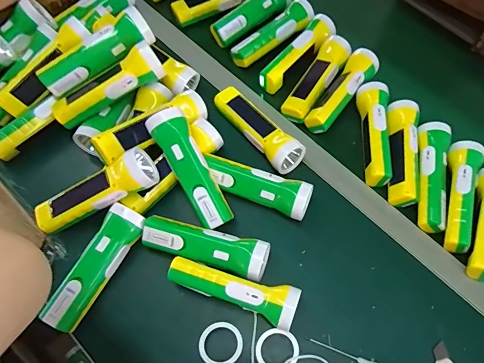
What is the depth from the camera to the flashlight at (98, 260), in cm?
45.5
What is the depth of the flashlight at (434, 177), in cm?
53.8
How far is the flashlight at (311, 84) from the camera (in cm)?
61.0
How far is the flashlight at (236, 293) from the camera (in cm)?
45.4
